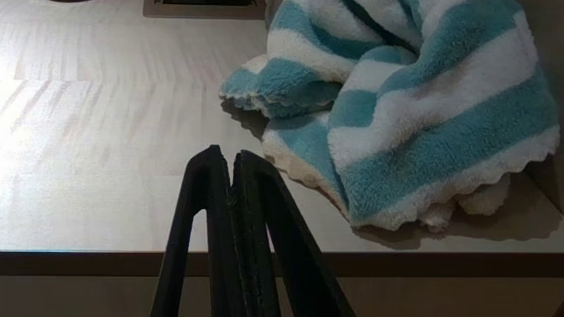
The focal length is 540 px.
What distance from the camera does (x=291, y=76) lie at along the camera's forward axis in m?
0.36

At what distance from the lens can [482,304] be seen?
344 millimetres

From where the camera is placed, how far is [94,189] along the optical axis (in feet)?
1.04

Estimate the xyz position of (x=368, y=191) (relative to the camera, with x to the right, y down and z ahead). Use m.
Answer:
(0.046, 0.019, 0.308)

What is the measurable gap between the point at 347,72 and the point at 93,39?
10.27 inches

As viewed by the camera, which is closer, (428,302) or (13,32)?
(428,302)

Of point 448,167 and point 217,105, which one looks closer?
point 448,167

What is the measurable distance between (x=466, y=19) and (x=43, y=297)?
282mm

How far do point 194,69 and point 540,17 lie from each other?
0.26m

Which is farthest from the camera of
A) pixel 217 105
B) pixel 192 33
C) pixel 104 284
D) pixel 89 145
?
pixel 192 33

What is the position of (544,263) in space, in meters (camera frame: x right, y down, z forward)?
(0.148, 0.061, 0.334)

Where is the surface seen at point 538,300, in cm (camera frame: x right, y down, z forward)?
(15.4, 8.8, 35.1)

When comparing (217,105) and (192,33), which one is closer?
(217,105)

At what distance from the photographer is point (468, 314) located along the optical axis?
34.8 centimetres

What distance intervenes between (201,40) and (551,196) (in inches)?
12.59

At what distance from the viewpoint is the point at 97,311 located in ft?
0.98

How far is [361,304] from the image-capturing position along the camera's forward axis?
1.068ft

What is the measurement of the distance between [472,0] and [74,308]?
285mm

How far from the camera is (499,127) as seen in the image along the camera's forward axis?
1.039ft

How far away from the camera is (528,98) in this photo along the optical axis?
1.054 ft

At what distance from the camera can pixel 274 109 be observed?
1.215 ft

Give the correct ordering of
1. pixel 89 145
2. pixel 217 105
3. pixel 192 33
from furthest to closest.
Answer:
pixel 192 33 → pixel 217 105 → pixel 89 145

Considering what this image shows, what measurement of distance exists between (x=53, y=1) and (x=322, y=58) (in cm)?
35.8
